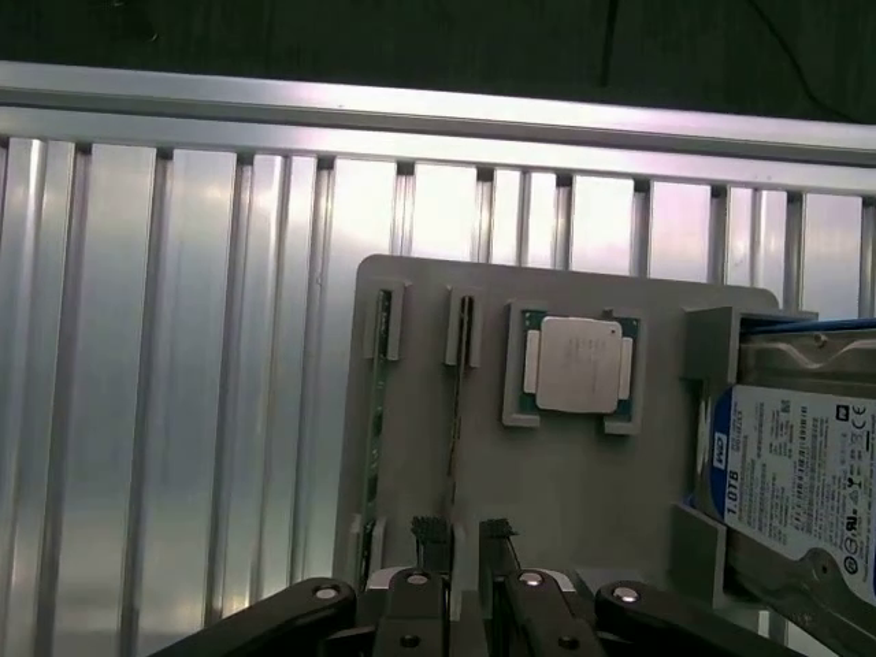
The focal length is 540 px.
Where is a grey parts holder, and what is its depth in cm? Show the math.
Position in the image: (589, 492)
Edges: (345, 413), (695, 443)
Size in the image = √((695 − 345)² + (443 − 413)²) = 351 px
Real size ≈ 16.9 cm
Depth = focal length × real size / size in the image = 540 × 16.9 / 351 = 26.0 cm
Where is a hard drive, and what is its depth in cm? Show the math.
Position in the image: (789, 471)
Edges: (785, 325), (785, 616)
Size in the image = 616 − 325 = 291 px
Real size ≈ 10.4 cm
Depth = focal length × real size / size in the image = 540 × 10.4 / 291 = 19.3 cm
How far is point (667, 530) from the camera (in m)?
0.258
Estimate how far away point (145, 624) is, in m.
0.254
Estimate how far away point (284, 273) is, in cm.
26.4
